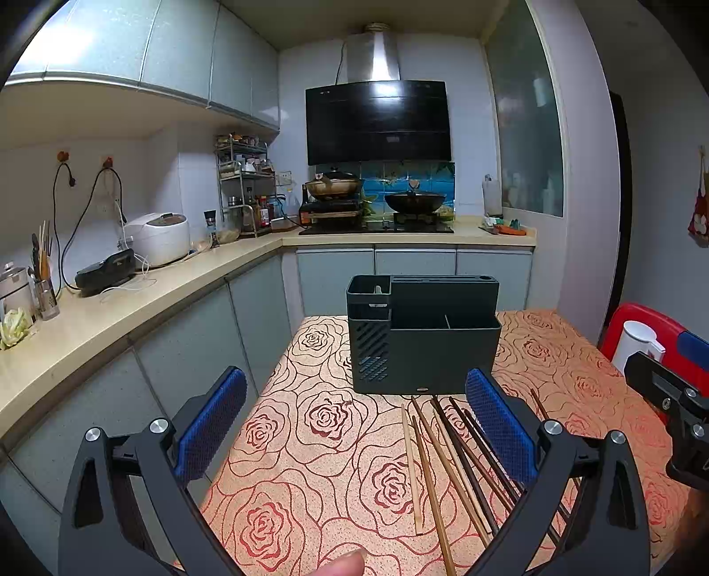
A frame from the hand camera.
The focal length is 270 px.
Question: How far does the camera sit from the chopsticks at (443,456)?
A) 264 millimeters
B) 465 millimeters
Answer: A

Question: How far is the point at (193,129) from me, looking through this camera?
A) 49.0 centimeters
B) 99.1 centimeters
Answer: B

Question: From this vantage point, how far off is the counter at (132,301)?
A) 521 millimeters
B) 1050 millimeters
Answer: A

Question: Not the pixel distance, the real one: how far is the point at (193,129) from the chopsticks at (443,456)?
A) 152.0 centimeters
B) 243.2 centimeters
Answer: A

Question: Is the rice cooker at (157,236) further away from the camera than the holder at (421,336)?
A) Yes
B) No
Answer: A

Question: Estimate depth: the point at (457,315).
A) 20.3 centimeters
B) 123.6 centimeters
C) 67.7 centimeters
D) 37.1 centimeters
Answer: D

